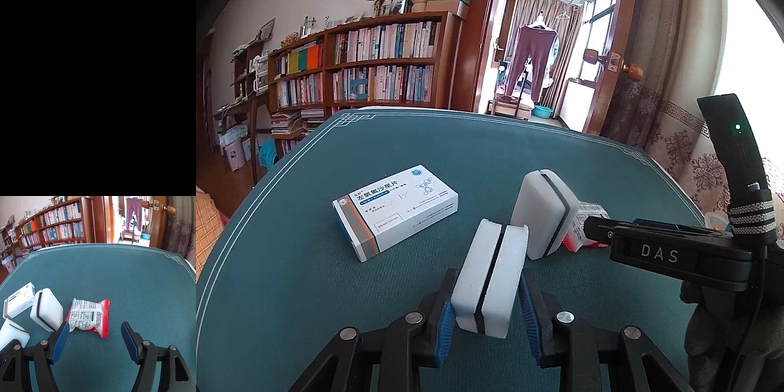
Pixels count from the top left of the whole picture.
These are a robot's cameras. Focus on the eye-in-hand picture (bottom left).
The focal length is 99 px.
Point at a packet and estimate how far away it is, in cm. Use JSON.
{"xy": [89, 316], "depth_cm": 13.5}
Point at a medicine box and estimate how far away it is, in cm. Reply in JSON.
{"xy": [19, 301], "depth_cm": 17.6}
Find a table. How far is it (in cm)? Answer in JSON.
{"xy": [126, 278], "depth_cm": 21.6}
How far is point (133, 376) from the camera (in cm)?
9.5
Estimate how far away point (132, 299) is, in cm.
17.8
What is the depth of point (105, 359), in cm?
11.8
